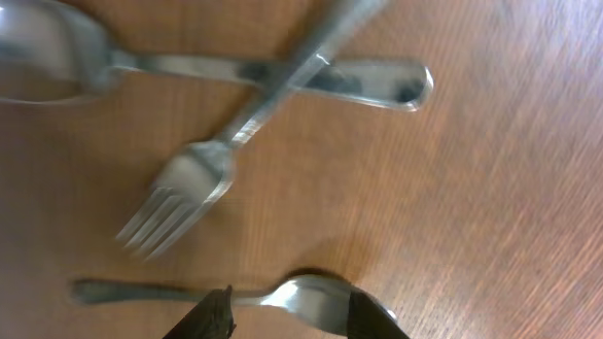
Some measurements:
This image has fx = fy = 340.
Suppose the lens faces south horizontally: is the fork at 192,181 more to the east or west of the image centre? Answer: east
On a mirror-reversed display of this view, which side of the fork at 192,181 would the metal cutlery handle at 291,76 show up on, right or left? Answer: left
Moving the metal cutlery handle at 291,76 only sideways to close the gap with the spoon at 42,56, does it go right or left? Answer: left
